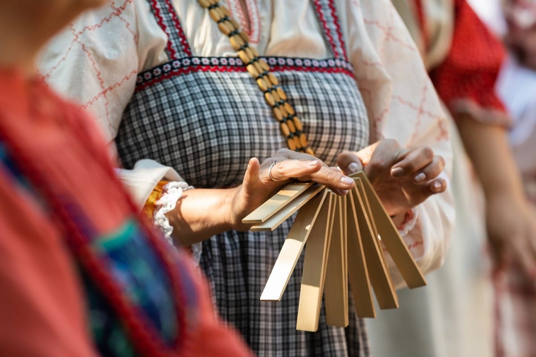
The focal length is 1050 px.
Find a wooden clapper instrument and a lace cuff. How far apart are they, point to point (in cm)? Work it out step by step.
Wooden clapper instrument: at (334, 249), depth ≈ 142.4 cm
Lace cuff: at (168, 206), depth ≈ 152.3 cm
Difference in the image plane ≈ 24.1 cm
Depth difference = 152.3 - 142.4 = 9.9 cm
Distance = √(difference in the image plane² + depth difference²) = √(24.1² + 9.9²) = 26.1 cm
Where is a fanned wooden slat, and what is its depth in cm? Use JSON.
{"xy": [315, 269], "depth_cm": 134.6}
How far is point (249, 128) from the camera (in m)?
1.589
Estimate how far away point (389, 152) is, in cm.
155.4
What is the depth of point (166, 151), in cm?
159.7
